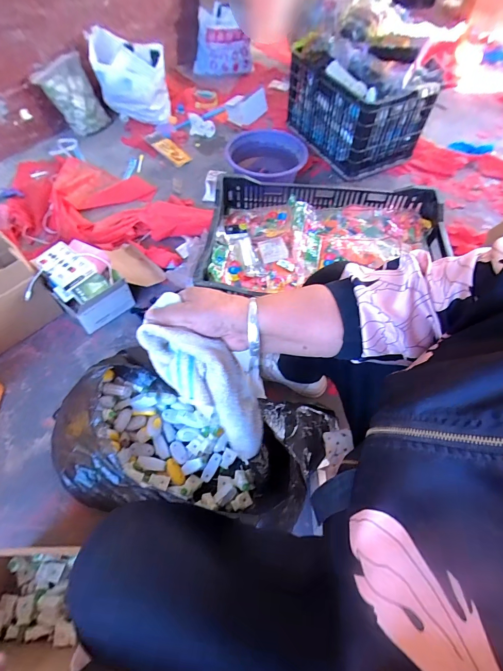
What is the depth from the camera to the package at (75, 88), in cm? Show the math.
Edge pixels: (51, 61), (94, 133)
Real size across the line of sight ≈ 35.3 cm
Size in the image = √((94 − 51)² + (133 − 61)²) = 84 px
Focal length ≈ 340 px
Distance = focal length × real size ÷ size in the image = 340 × 35.3 ÷ 84 = 142.9 cm
